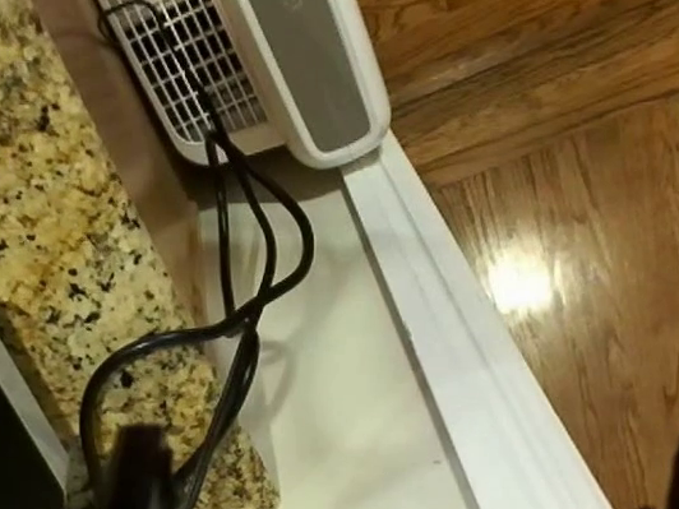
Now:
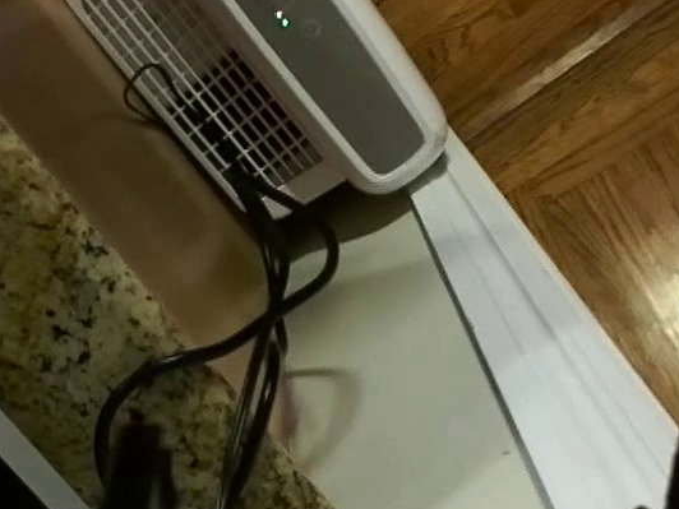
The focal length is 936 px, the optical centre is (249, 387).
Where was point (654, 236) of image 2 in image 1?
[513, 240]
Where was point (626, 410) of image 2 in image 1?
[550, 449]
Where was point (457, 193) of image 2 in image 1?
[390, 187]
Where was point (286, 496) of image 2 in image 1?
[240, 468]
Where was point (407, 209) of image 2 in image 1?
[338, 187]
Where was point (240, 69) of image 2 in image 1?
[208, 13]
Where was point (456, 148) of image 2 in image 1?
[391, 141]
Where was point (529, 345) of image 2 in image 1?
[464, 366]
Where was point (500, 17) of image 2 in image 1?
[434, 7]
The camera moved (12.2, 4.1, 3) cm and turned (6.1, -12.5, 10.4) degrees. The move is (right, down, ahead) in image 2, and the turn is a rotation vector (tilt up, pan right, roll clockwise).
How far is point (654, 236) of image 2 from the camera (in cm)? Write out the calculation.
Match in image 1: (513, 240)
Lens distortion: small
Without the rotation = (513, 240) rotated by (-6.1, 12.5, -10.4) degrees = (720, 264)
Disparity in x = 720 − 654 = 66 px
Pixels from centre = 720 − 249 = 471 px
Depth = (focal length × move right − pixels from centre × move ahead) ÷ disparity = (936 × 12.2 − 471 × 3) ÷ 66 = (11419.2 − 1413) ÷ 66 = 10006.2 ÷ 66 = 151.6 cm
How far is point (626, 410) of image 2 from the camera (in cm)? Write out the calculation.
Match in image 1: (550, 449)
Lens distortion: small
Without the rotation = (550, 449) rotated by (-6.1, 12.5, -10.4) degrees = (817, 480)
Disparity in x = 817 − 626 = 191 px
Pixels from centre = 817 − 249 = 568 px
Depth = (focal length × move right − pixels from centre × move ahead) ÷ disparity = (936 × 12.2 − 568 × 3) ÷ 191 = (11419.2 − 1704) ÷ 191 = 9715.2 ÷ 191 = 50.9 cm
